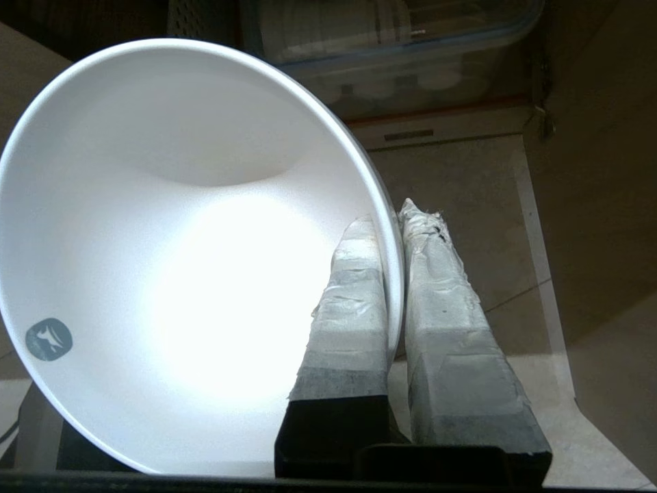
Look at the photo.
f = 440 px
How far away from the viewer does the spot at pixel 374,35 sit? about 45.2cm
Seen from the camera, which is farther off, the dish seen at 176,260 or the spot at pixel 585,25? the spot at pixel 585,25
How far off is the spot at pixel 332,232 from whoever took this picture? about 15.2cm
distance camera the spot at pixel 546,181 about 55.9cm
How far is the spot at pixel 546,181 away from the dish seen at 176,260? about 52.9cm
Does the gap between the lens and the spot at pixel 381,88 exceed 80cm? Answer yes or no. no
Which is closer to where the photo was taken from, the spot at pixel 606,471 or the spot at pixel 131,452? the spot at pixel 131,452
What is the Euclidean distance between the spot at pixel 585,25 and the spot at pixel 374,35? about 19.7cm
